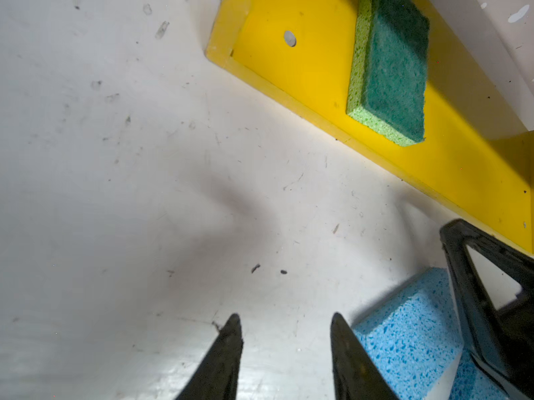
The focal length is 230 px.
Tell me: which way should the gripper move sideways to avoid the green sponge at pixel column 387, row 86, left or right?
left

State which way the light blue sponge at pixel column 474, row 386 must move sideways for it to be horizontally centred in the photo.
left

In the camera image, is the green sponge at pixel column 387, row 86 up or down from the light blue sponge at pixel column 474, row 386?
up

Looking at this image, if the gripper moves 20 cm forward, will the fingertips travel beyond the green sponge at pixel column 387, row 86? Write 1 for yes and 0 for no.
1

